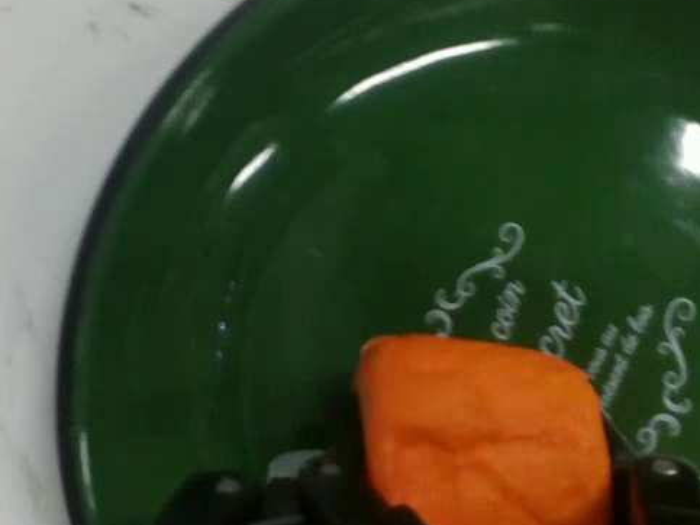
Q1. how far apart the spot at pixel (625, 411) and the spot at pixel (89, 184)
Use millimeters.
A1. 148

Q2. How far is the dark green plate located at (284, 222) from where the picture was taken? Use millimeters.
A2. 220

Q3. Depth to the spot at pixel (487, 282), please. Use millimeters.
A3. 218

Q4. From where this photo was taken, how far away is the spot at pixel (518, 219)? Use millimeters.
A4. 220

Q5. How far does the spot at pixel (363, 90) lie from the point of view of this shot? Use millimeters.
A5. 223

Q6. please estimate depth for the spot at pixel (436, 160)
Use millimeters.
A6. 221

